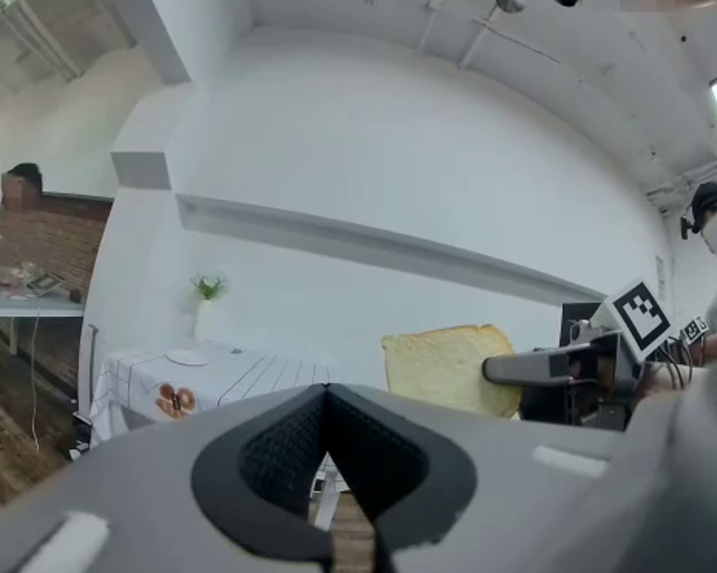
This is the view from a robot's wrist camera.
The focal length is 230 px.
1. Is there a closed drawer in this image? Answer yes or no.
No
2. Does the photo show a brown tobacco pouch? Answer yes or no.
No
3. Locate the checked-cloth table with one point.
(248,376)
